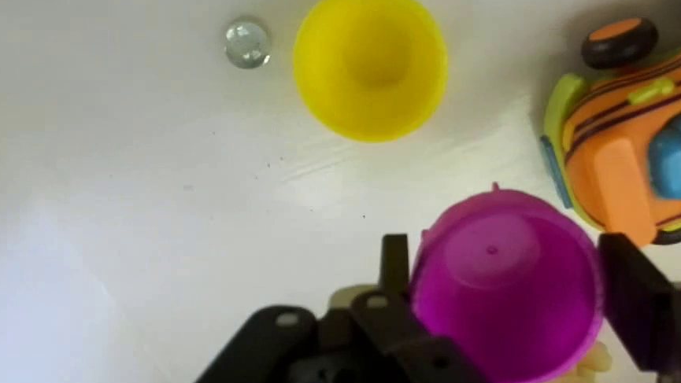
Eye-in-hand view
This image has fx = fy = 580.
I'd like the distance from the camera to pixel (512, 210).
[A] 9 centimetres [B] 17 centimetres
[B]
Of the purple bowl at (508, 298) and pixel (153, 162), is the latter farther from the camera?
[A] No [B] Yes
[B]
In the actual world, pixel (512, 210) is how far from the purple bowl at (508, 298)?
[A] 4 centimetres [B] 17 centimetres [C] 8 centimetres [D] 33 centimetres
[A]
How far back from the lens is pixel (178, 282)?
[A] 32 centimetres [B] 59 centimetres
[A]
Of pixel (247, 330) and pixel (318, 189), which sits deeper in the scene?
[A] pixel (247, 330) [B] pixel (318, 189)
[B]
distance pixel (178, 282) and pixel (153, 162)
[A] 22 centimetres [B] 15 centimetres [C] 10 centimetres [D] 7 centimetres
[D]
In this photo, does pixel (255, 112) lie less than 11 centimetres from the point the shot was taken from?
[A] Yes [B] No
[B]
